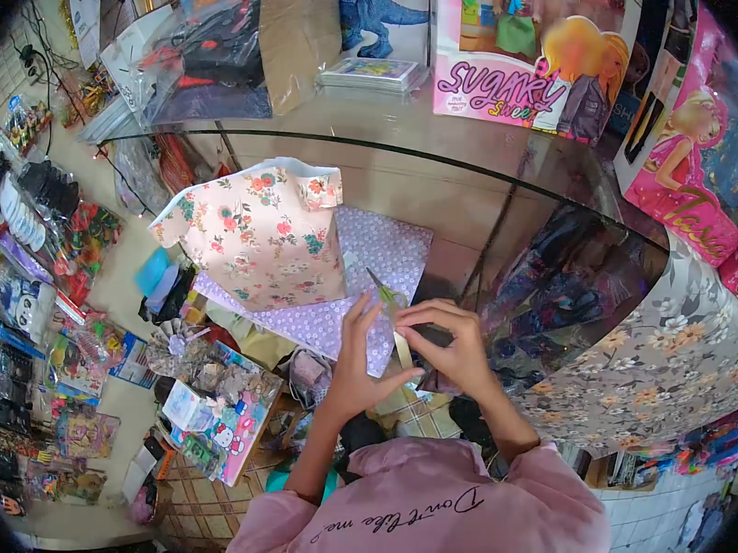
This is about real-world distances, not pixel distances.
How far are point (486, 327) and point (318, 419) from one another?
488 millimetres

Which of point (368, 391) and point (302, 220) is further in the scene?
point (302, 220)

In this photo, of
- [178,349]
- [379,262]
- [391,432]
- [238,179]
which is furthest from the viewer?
[391,432]

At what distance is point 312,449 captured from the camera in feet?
1.07

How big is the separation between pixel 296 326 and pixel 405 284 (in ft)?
0.76

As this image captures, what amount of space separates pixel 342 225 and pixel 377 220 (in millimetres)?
81

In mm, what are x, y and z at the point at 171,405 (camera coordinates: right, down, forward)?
(-704, 466, 751)

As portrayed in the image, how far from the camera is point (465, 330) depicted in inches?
10.80

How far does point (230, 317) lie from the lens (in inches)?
40.83

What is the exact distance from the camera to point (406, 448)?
1.457 feet

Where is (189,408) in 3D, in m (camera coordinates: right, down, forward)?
(-0.616, 0.458, 0.752)

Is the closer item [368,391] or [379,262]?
[368,391]

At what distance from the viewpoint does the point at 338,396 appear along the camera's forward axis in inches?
12.60

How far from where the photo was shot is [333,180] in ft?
0.96

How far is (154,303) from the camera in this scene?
1036 mm

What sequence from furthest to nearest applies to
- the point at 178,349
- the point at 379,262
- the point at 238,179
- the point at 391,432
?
the point at 391,432
the point at 178,349
the point at 379,262
the point at 238,179

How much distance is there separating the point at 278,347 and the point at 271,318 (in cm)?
63.5

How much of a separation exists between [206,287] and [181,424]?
58.7 cm

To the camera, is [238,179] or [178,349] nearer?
[238,179]

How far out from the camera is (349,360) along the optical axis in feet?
1.04

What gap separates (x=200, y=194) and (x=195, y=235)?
6.4 centimetres

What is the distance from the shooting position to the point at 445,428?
126.3 cm

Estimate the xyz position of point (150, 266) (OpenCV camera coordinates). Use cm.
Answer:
(-106.0, -4.5, 107.4)
